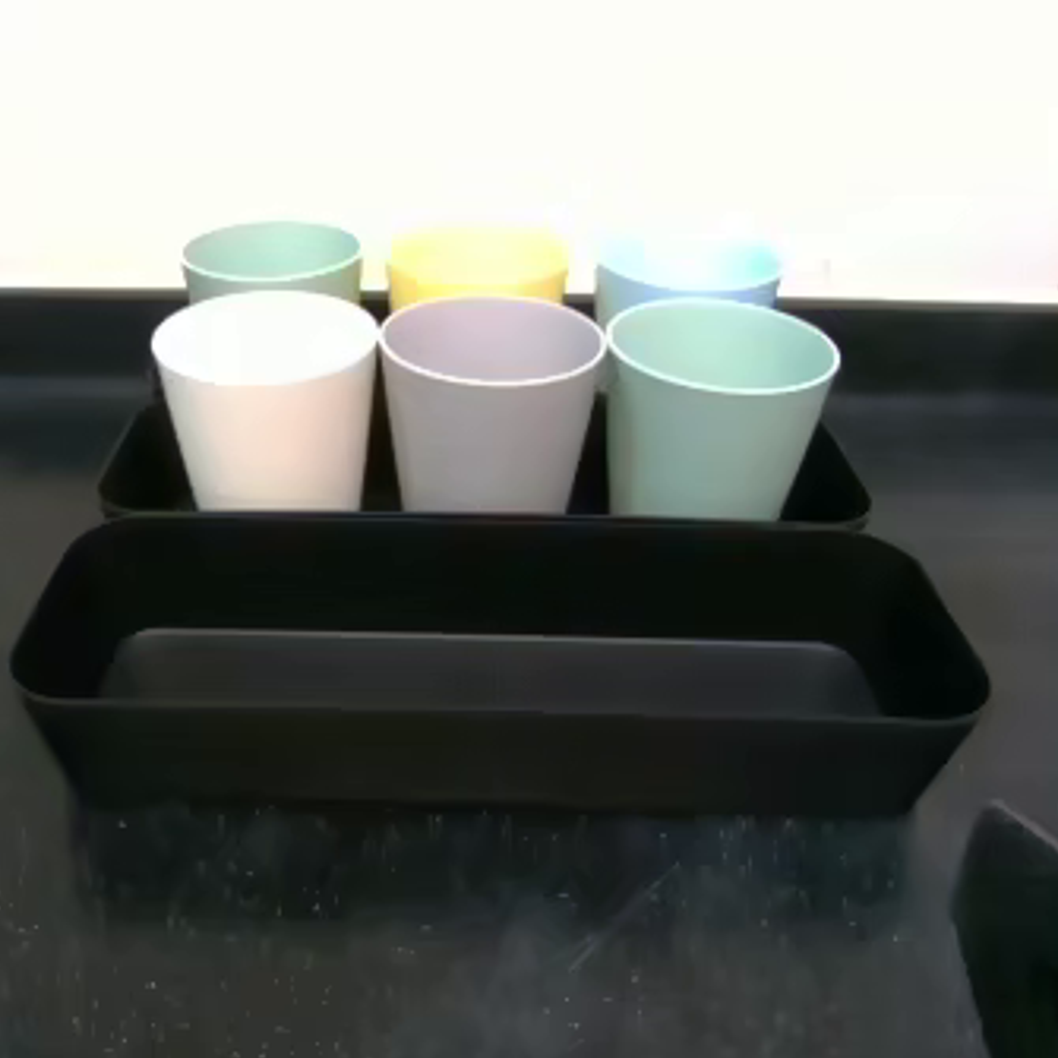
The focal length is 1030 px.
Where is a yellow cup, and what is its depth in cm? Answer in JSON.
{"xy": [446, 260], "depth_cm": 40.8}
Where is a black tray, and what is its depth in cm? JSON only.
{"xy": [664, 667], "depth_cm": 33.7}
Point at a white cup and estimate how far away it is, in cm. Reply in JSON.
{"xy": [263, 352], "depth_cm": 37.8}
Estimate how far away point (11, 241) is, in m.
0.490
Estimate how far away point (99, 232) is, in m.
0.486
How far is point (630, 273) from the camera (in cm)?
41.0
